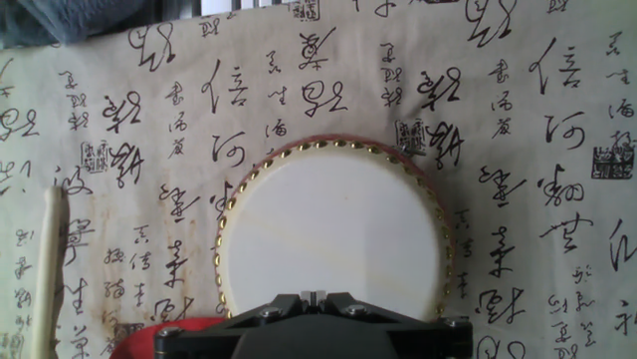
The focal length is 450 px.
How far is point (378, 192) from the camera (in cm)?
30.0
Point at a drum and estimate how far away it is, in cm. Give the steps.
Location: (332, 224)
Edges: (218, 224), (447, 228)
Size in pixels = √((447 − 218)² + (228 − 224)²) = 229 px
Real size ≈ 15.7 cm
Distance from the camera = focal length × real size / size in pixels = 450 × 15.7 / 229 = 30.9 cm
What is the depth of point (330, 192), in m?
0.302
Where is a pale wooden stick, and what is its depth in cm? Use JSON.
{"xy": [50, 239], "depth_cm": 43.8}
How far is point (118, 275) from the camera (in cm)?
43.2
